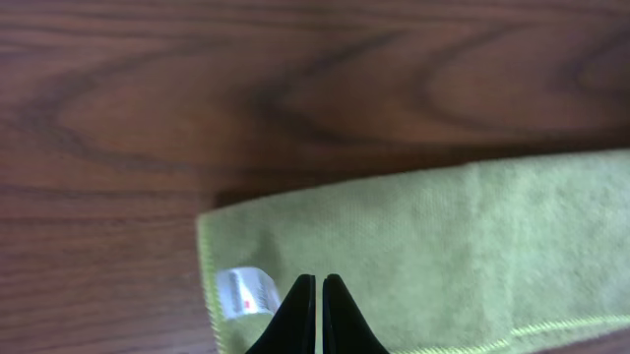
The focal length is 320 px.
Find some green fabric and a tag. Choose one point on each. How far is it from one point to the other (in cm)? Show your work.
Green fabric: pixel (475, 250), depth ≈ 18.2 cm
Tag: pixel (248, 291), depth ≈ 15.6 cm
Gap in the image plane ≈ 12.5 cm
Depth gap = 18.2 - 15.6 = 2.6 cm
Total distance = √(gap in the image plane² + depth gap²) = √(12.5² + 2.6²) = 12.8 cm
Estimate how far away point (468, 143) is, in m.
0.196
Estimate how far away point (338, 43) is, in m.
0.191
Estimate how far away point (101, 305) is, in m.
0.155
